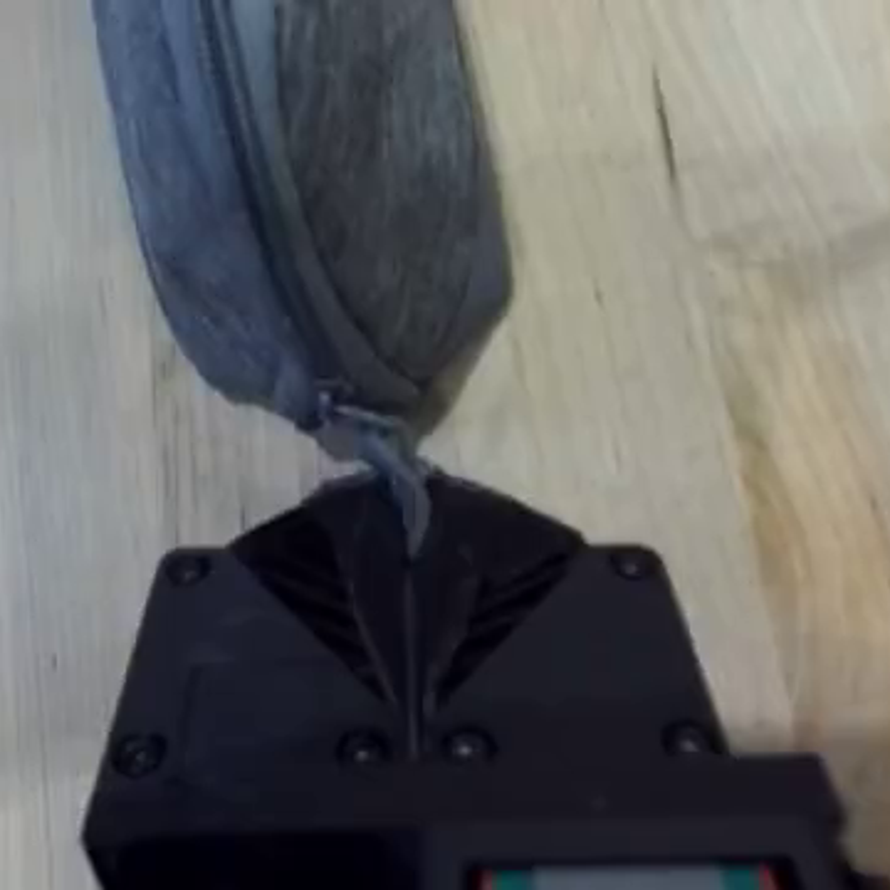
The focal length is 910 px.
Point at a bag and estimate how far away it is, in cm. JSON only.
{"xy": [302, 147], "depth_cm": 15.1}
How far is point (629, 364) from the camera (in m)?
0.207
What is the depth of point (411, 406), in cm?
20.5
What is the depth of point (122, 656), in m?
0.215
